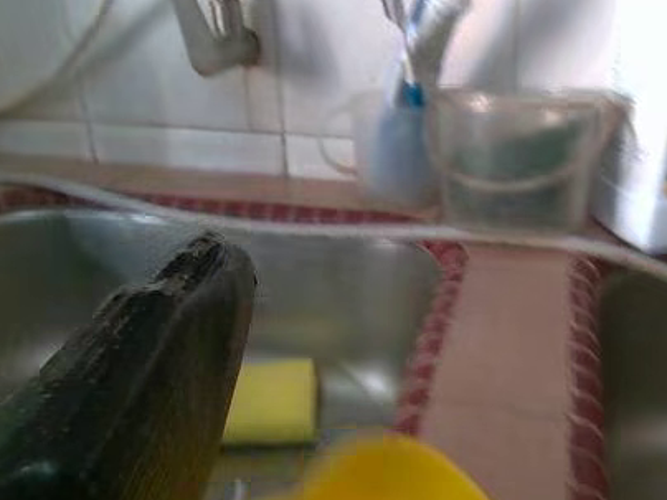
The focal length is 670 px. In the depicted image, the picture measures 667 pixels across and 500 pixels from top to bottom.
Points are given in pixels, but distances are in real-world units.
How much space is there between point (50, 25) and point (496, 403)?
51.2 cm

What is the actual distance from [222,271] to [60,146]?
0.614 metres

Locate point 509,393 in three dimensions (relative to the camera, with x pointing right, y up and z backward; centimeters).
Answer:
(8.1, -6.6, -30.0)

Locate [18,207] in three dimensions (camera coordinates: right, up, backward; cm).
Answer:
(-25.5, 3.6, -57.2)

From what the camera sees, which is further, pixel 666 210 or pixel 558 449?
pixel 666 210

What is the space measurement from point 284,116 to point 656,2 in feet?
1.005

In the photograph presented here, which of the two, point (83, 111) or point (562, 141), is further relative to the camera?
point (83, 111)

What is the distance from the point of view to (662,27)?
36.3 cm

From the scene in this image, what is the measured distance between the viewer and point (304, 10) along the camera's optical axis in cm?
52.2

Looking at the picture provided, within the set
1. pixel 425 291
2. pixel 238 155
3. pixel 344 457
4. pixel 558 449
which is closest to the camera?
pixel 344 457

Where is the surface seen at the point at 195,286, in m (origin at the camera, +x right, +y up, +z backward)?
(-0.017, -0.004, -0.083)

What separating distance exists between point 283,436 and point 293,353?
0.073m

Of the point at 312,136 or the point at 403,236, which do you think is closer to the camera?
the point at 403,236

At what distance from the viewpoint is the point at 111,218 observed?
1.820 ft

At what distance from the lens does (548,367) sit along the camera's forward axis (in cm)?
31.5

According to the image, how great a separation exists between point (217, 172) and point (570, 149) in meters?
0.323

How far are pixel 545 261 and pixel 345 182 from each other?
0.673 ft

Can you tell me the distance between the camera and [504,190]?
40.6cm

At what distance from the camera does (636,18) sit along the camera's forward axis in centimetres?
38.4

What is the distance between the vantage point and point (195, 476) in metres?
0.083

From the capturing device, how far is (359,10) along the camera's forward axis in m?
0.508

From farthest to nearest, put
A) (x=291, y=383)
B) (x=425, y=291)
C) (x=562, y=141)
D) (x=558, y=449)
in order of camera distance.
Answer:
(x=291, y=383) > (x=425, y=291) > (x=562, y=141) > (x=558, y=449)

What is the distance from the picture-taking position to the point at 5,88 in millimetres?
639
